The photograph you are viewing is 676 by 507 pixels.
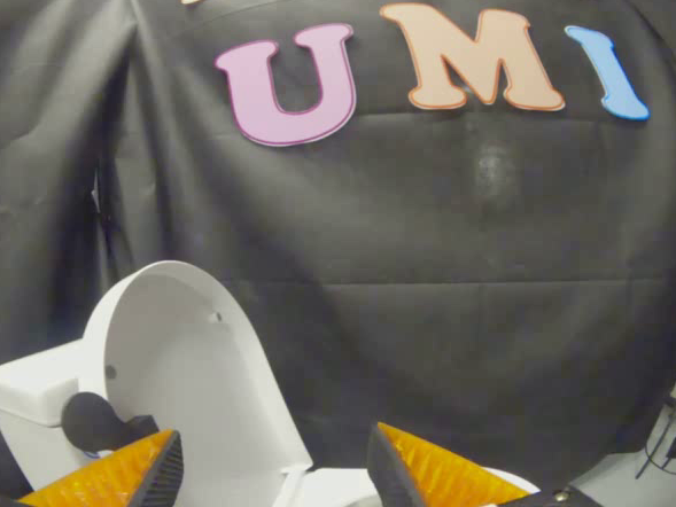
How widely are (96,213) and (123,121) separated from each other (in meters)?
0.254

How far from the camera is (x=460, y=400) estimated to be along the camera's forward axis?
0.692 metres

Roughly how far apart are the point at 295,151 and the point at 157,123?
0.338 metres

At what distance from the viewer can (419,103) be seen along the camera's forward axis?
676 mm

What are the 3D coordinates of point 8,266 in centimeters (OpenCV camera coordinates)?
(-54.2, 0.7, 45.1)

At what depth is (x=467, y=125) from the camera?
0.670 metres

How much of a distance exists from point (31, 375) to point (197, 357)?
209 mm

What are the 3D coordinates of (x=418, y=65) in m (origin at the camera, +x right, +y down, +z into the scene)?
(0.175, -0.433, 0.660)

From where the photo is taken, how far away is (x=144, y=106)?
2.386ft

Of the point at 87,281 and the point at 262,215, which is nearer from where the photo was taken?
the point at 87,281

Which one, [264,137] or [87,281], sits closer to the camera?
[87,281]

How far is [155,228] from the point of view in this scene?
0.709m

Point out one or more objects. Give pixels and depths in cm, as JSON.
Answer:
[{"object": "white ceramic tank", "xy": [26, 398], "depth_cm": 18.6}, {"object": "white oval plastic toilet lid", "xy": [193, 369], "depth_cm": 38.4}]

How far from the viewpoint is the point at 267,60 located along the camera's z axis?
2.391ft

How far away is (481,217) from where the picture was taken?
67.8 cm

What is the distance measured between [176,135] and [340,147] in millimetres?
374

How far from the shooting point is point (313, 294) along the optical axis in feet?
2.440

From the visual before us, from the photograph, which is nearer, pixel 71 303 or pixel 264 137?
pixel 71 303
